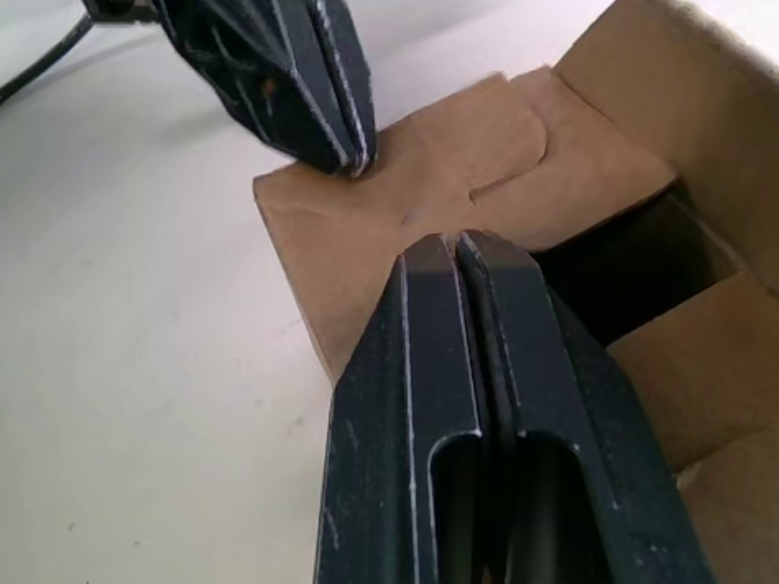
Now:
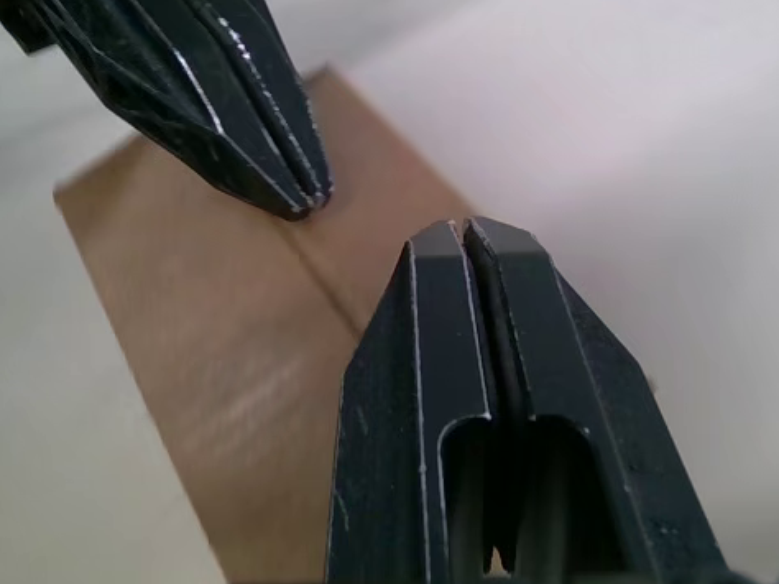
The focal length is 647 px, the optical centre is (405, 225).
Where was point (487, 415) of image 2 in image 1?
on the gripper
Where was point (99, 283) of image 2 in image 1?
[292, 265]
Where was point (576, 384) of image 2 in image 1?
on the gripper
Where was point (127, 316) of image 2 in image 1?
[322, 305]
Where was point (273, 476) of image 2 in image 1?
hidden
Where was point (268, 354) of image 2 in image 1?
hidden
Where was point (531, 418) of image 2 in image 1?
on the gripper
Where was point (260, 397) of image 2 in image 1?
hidden
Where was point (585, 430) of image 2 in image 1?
on the gripper
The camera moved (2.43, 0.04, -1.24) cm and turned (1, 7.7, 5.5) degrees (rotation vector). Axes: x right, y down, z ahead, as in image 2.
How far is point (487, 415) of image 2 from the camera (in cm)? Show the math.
Match in image 1: it moves with the camera, so can't triangulate
Depth by eye ≈ 6.0 cm
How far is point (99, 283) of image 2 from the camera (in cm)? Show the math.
Match in image 1: (292, 265)
Lens distortion: small
Without the rotation = (292, 265) rotated by (-1, -7.7, -5.5) degrees = (205, 293)
Disparity in x = 205 − 99 = 106 px
Pixels from centre = 205 − 405 = -200 px
Depth = (focal length × move right − pixels from centre × move ahead) ÷ disparity = (647 × 2.43 − (-200) × (-1.24)) ÷ 106 = (1572.21 − 248) ÷ 106 = 1324.21 ÷ 106 = 12.5 cm
